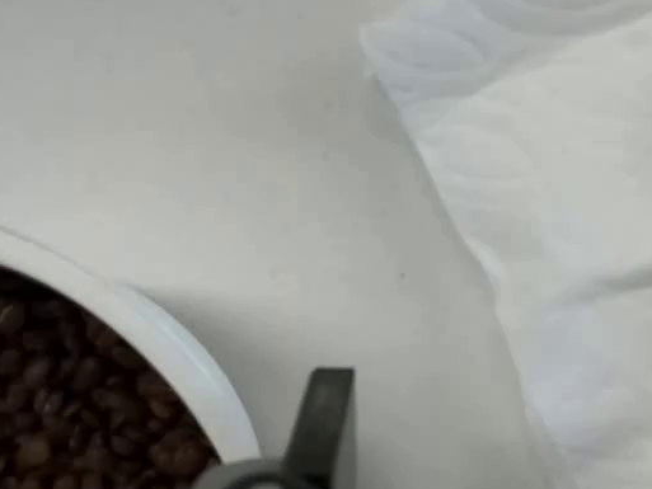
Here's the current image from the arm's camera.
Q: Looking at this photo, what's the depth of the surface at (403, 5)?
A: About 20.5 centimetres.
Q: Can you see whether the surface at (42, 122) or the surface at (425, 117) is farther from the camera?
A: The surface at (42, 122).
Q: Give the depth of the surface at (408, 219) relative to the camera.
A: About 21.7 centimetres.
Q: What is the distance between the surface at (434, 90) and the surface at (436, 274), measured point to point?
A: About 4.3 centimetres.
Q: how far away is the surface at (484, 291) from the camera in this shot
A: About 21.4 centimetres.
